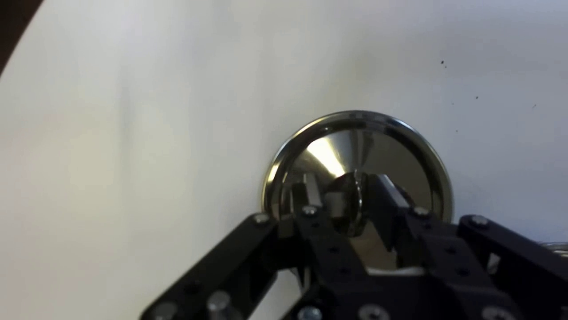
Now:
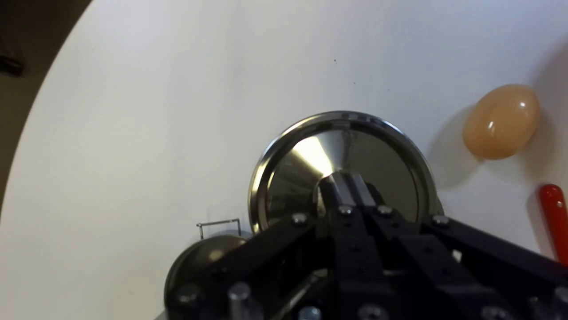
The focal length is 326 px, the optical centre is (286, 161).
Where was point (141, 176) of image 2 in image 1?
[131, 261]
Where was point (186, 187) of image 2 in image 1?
hidden
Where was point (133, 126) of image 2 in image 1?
[116, 181]
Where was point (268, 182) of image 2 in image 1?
moved
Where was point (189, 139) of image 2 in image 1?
[205, 199]
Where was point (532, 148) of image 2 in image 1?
out of view
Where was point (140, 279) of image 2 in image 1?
out of view
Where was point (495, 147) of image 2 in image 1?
out of view
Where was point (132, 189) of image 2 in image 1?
[117, 282]
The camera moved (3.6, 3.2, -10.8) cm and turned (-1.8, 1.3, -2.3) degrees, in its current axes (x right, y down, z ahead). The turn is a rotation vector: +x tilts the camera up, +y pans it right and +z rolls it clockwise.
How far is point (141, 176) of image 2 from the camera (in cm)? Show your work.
Match in image 1: (131, 261)
Lens distortion: small
With the camera's turn undone = (131, 261) rotated by (1.8, -1.3, 2.3) degrees = (120, 245)
Parallax in y = 245 − 176 = 69 px
Pixels from centre = 245 − 161 = 84 px
Depth = (focal length × move down − pixels from centre × move ahead) / parallax = (326 × 3.2 − 84 × (-10.8)) / 69 = (1043.2 − (-907.2)) / 69 = 1950.4 / 69 = 28.3 cm
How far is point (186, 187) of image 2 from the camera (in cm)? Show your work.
Match in image 1: hidden, so can't triangulate
Estimated depth ≈ 28.6 cm
